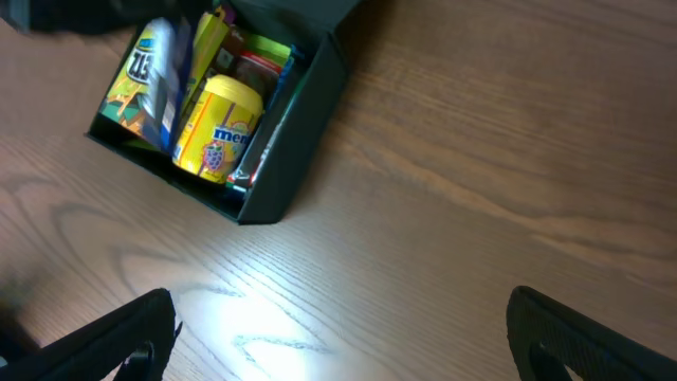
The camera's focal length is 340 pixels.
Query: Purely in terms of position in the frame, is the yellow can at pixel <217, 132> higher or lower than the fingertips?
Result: Higher.
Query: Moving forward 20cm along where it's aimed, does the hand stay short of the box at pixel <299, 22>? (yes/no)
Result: Yes.
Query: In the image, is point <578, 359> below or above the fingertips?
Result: Below.
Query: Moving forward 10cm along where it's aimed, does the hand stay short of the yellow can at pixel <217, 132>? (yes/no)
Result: Yes.
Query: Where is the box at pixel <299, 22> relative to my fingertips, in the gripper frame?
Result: Left: 0.033m / up: 0.079m / forward: 0.261m.
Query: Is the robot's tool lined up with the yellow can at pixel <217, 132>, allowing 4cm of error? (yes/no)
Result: No.
